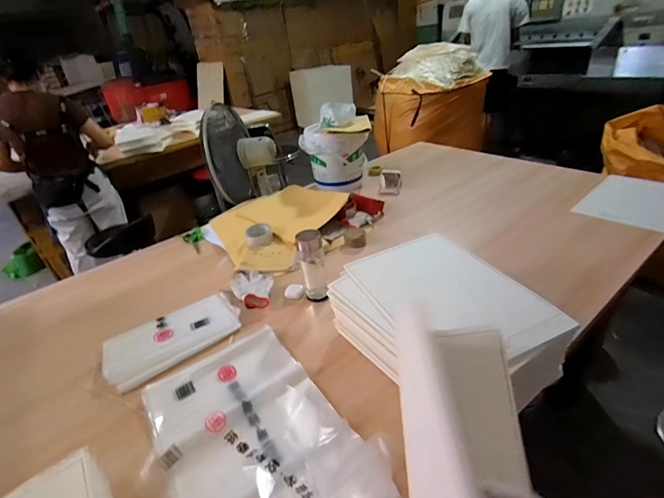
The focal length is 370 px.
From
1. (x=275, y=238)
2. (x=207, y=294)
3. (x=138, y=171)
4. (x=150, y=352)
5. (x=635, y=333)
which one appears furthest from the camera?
(x=138, y=171)

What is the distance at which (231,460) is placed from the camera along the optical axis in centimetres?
63.1

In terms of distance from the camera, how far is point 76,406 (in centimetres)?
78.3

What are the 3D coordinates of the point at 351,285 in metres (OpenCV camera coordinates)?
(0.040, 0.077, 0.766)

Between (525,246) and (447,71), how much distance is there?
4.151ft

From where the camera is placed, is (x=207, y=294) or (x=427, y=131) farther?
(x=427, y=131)

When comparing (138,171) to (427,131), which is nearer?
(427,131)

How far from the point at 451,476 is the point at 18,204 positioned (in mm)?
2747

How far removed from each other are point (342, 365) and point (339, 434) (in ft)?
0.656

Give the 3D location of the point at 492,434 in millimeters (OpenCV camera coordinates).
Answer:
(198, 229, 452)

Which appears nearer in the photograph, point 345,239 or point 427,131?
point 345,239

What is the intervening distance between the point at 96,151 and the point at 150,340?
5.818 ft

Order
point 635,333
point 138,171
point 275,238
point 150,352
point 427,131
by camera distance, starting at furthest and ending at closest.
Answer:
point 138,171 → point 427,131 → point 635,333 → point 275,238 → point 150,352

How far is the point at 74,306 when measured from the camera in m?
1.032

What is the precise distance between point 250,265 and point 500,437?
837 mm

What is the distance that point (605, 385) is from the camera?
1458 mm

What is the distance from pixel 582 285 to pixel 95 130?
248.0 cm

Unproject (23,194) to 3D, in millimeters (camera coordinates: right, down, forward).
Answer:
(-1830, -323, 2176)

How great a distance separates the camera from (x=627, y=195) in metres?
1.286

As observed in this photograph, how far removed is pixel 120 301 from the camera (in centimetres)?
105.5

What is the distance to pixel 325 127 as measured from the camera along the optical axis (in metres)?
1.455

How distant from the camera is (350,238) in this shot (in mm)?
1171

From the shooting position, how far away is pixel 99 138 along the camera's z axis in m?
2.115
